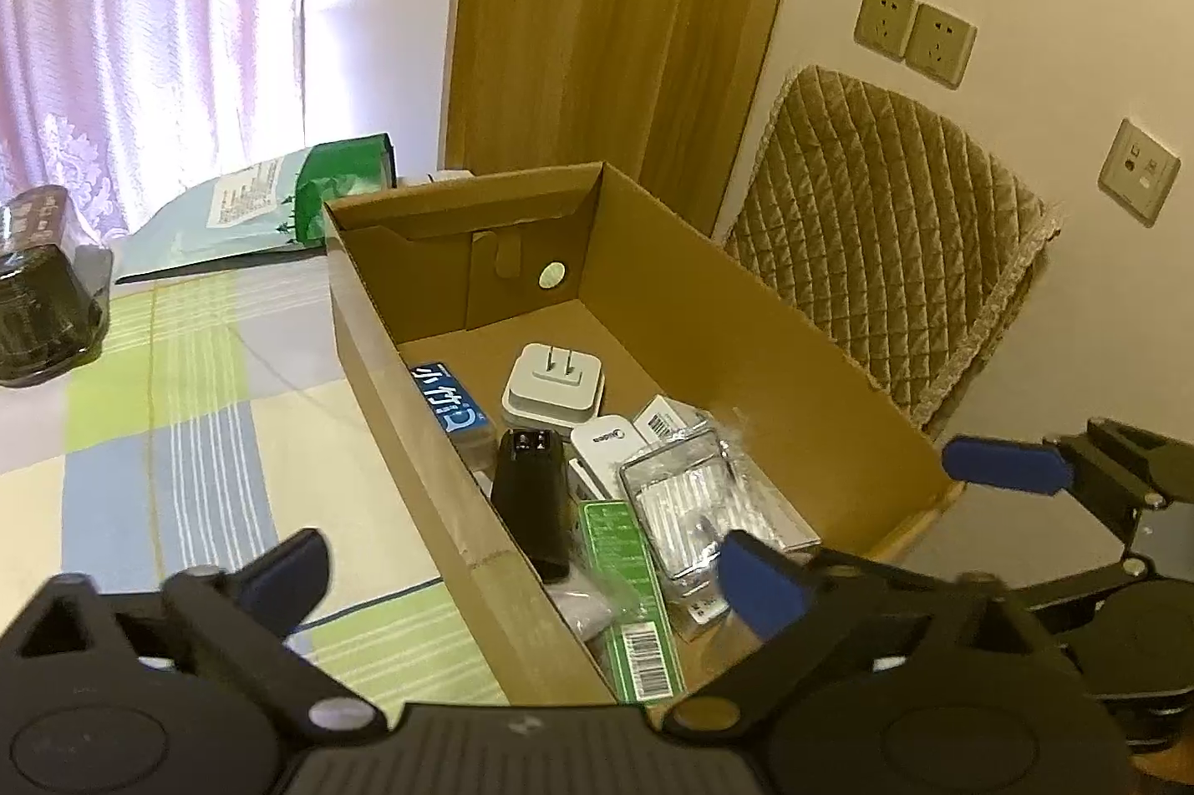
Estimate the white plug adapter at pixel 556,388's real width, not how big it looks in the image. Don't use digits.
six centimetres
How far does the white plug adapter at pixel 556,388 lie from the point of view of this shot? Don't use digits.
forty centimetres
